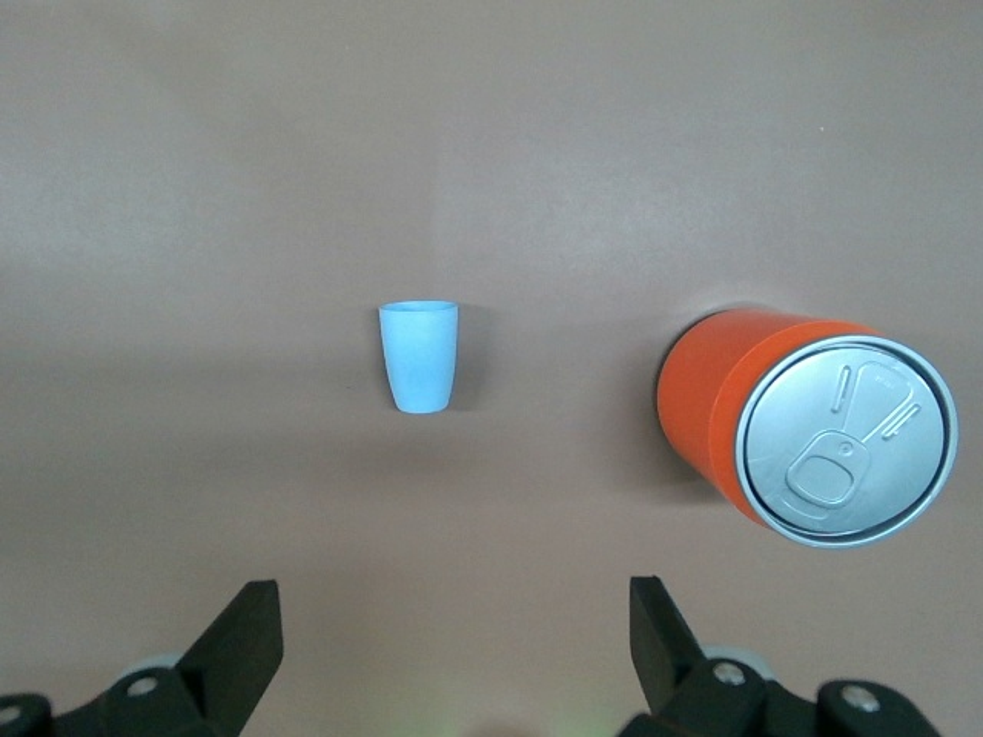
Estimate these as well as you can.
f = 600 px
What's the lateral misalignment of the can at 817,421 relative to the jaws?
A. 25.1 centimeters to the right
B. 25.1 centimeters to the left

A

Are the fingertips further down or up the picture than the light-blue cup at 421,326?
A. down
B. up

A

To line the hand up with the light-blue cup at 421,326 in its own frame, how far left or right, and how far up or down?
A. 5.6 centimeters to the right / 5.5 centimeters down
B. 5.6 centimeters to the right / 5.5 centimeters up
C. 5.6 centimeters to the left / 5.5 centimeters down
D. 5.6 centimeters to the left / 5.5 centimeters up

D

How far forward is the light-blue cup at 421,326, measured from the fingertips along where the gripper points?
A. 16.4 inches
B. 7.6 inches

A

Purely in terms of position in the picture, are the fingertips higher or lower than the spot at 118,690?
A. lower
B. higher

B

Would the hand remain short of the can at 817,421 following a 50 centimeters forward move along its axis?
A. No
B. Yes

A

